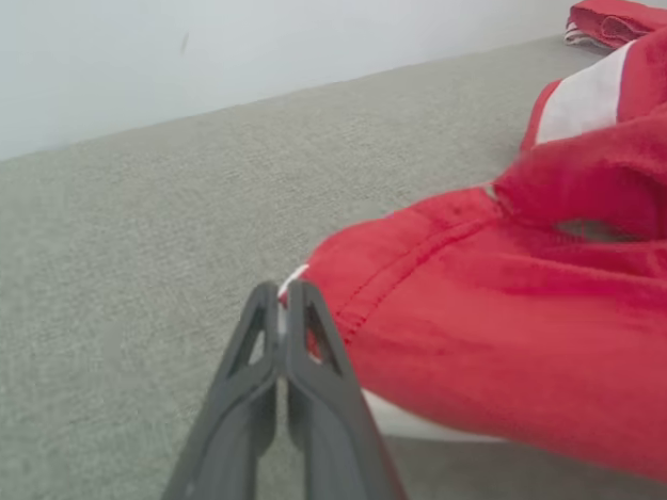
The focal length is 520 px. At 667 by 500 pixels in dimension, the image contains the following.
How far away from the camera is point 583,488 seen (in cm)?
14.3

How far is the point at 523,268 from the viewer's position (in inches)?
6.89

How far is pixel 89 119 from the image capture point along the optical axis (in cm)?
44.4

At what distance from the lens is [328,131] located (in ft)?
0.99

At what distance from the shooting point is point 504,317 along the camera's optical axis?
155 millimetres

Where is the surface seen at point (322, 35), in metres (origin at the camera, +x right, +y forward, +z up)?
(-0.013, 0.531, 0.212)

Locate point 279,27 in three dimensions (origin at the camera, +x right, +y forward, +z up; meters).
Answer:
(-0.053, 0.501, 0.210)

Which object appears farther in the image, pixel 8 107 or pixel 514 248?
pixel 8 107

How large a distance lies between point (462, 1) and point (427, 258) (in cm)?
51.5

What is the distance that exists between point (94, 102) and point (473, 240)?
37.4 centimetres

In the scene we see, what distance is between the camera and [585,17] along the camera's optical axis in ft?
1.50

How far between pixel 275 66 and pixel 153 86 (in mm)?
124

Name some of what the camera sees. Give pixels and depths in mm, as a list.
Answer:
- garment (658, 303): 162 mm

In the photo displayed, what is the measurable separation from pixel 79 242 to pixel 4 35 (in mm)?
283

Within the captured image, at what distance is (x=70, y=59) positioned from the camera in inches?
16.25

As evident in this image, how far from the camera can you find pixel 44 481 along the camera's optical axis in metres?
0.12

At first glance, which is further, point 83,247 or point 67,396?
point 83,247

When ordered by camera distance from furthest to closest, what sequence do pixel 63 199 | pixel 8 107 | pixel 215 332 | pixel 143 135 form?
pixel 8 107 > pixel 143 135 > pixel 63 199 > pixel 215 332
